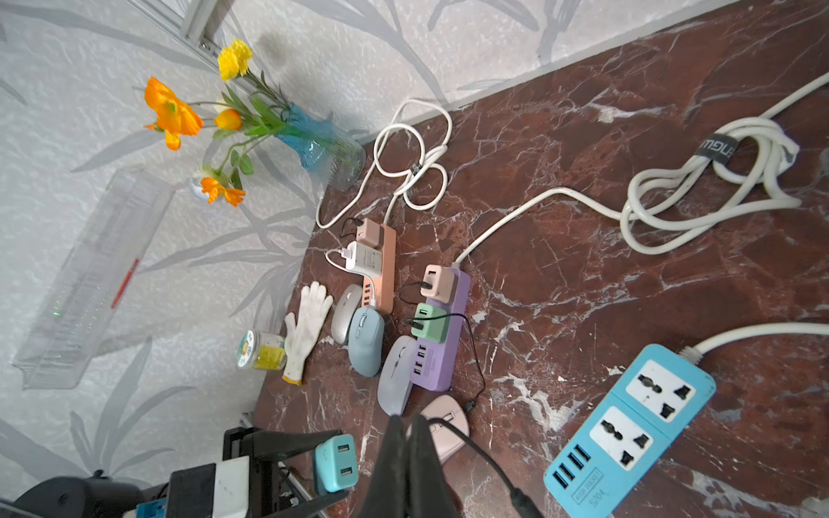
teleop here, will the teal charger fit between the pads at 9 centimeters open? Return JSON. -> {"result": true}
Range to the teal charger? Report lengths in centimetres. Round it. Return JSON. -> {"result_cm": 27}
